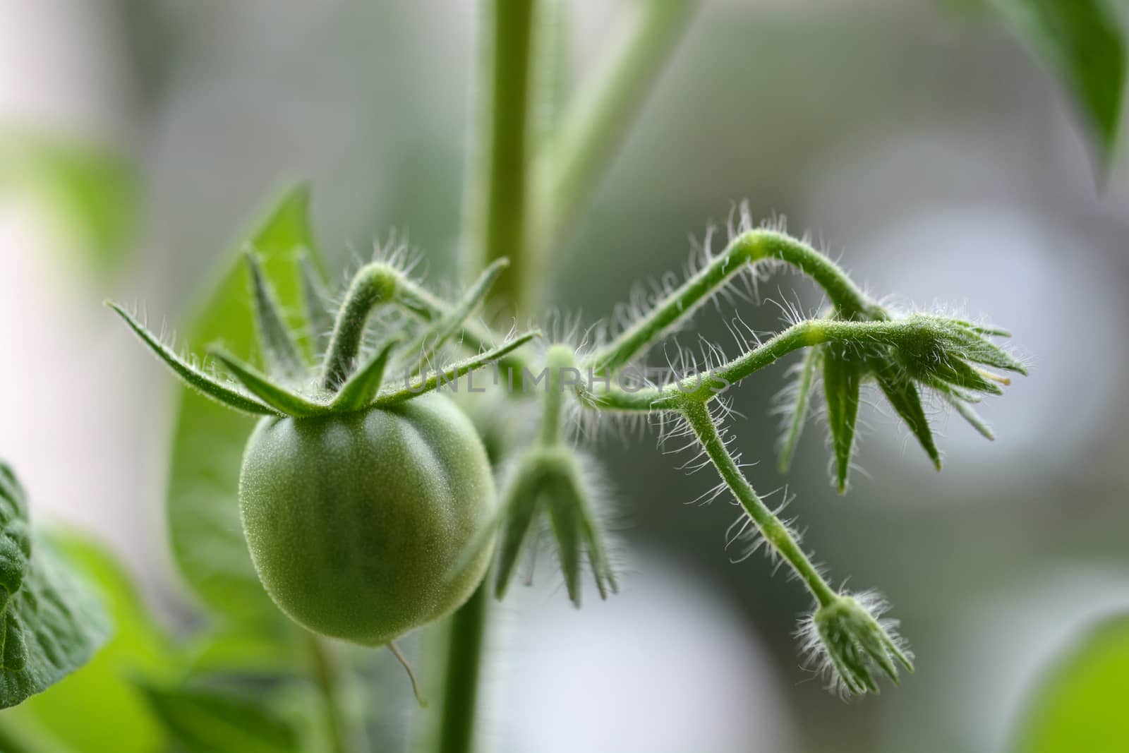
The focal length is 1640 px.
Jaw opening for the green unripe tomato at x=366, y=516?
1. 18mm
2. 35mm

1

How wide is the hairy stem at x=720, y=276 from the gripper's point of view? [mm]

2mm

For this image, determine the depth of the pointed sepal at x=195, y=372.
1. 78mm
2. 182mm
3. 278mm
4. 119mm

4

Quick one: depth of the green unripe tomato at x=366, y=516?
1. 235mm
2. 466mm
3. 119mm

3

